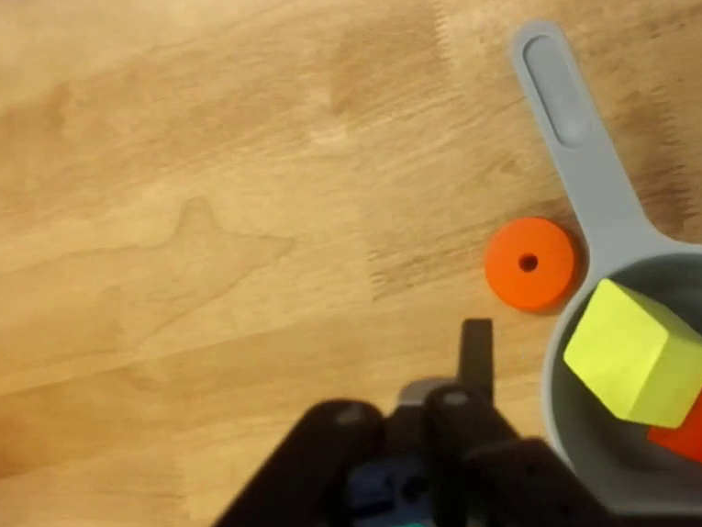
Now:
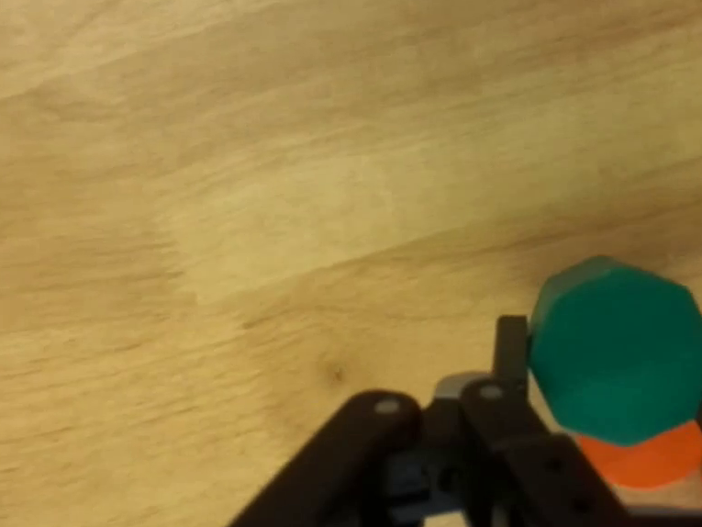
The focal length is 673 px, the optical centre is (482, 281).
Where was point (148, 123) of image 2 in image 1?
[179, 397]
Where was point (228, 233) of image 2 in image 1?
[214, 475]
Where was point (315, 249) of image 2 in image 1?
hidden
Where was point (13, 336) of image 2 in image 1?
[85, 520]
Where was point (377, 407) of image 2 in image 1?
on the gripper
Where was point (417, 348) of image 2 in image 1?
out of view
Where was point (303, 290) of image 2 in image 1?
hidden
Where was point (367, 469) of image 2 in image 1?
on the gripper
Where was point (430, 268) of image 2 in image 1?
hidden
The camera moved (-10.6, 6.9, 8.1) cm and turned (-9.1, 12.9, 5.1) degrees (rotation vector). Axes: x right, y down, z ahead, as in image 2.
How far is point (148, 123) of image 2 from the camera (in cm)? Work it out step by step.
In image 1: (179, 397)
Lens distortion: small
Corrected for the turn = (179, 397) rotated by (9.1, -12.9, -5.1) degrees = (-10, 334)
Shift in y = 334 − 123 = 211 px
Pixels from centre = 334 − 281 = 53 px
Depth = (focal length × move down − pixels from centre × move ahead) / shift = (673 × 6.9 − 53 × 8.1) / 211 = (4643.7 − 429.3) / 211 = 4214.4 / 211 = 20.0 cm
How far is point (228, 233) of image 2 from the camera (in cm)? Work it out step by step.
In image 1: (214, 475)
Lens distortion: small
Corrected for the turn = (214, 475) rotated by (9.1, -12.9, -5.1) degrees = (49, 411)
Shift in x = 49 − 228 = -179 px
Pixels from centre = 49 − 482 = -433 px
Depth = (focal length × move right − pixels from centre × move ahead) / shift = (673 × (-10.6) − (-433) × 8.1) / (-179) = (-7133.8 − (-3507.3)) / (-179) = -3626.5 / (-179) = 20.3 cm
